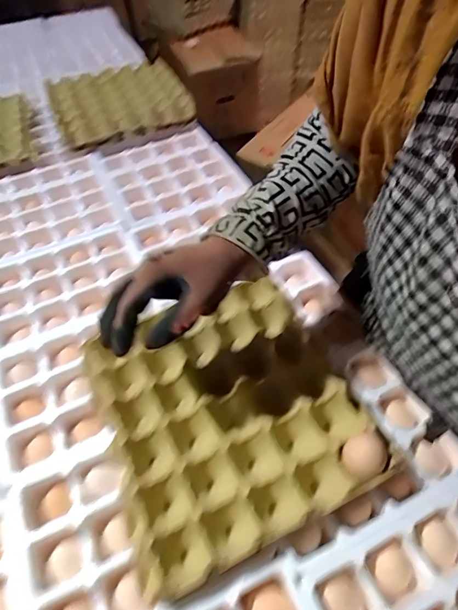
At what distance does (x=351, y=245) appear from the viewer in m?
1.190

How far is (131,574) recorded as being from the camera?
0.384m

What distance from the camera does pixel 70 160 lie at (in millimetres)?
826

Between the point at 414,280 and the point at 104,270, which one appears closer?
the point at 414,280

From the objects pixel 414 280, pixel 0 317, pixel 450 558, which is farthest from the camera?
pixel 0 317

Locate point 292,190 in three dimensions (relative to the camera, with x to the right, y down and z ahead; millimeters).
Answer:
(65, -116, 392)

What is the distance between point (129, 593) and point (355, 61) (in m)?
0.497

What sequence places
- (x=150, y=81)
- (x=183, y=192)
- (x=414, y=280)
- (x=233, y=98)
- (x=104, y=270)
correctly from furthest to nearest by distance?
(x=233, y=98) → (x=150, y=81) → (x=183, y=192) → (x=104, y=270) → (x=414, y=280)

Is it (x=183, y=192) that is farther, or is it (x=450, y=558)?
(x=183, y=192)

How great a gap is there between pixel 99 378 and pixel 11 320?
210 mm

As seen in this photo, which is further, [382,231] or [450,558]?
[450,558]

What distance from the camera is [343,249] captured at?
3.987 ft

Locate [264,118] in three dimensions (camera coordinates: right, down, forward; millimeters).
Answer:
(189, -1003, 2068)

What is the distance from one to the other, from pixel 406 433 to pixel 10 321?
0.560 meters

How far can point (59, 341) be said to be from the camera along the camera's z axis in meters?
0.548

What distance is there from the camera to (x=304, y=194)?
399mm

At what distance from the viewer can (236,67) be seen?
6.050ft

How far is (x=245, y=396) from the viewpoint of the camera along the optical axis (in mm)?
449

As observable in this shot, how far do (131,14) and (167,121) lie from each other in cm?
197.1

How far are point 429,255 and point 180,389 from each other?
0.316 meters

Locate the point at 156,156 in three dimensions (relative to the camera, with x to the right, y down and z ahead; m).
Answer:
(-0.157, -0.322, 0.839)

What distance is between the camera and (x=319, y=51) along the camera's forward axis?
2.011 m

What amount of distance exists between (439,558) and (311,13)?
2.312 m
